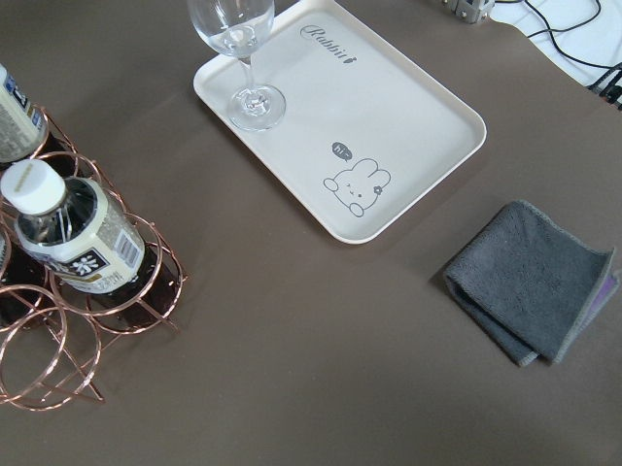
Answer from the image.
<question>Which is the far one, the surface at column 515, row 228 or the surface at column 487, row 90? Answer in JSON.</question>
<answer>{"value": "surface at column 487, row 90"}</answer>
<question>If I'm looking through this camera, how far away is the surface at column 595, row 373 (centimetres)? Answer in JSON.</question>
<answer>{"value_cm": 40.8}</answer>
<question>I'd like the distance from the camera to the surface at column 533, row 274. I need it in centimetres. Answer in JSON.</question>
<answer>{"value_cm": 43.6}</answer>
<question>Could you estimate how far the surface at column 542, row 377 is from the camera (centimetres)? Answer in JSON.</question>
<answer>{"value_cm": 40.9}</answer>
